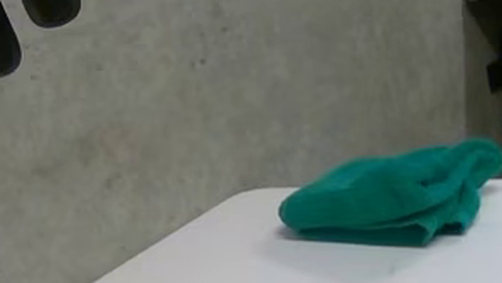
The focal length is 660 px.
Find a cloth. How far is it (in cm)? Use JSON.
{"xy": [416, 196], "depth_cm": 62.7}
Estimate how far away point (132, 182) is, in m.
0.89
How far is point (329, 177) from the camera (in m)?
0.79
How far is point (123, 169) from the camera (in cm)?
88.3
